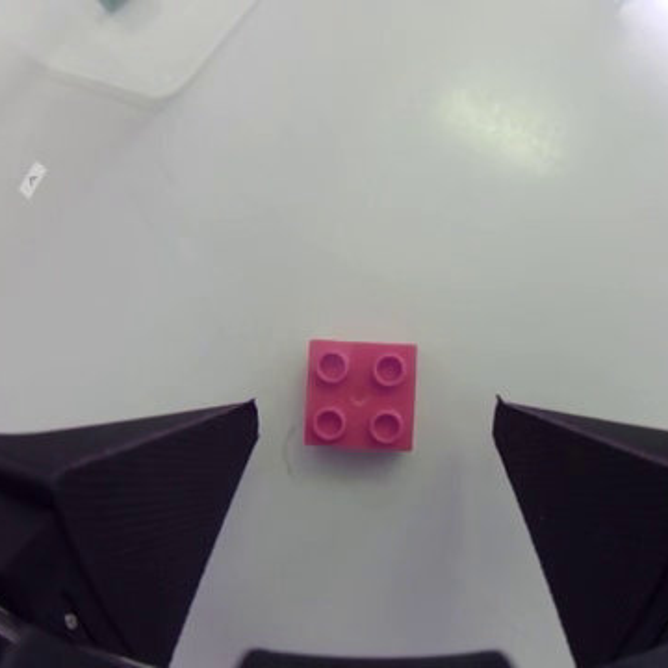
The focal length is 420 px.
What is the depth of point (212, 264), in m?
0.145
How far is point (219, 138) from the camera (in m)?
0.154
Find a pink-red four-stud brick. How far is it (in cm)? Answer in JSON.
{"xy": [362, 394], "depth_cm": 11.9}
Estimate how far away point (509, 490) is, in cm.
12.9
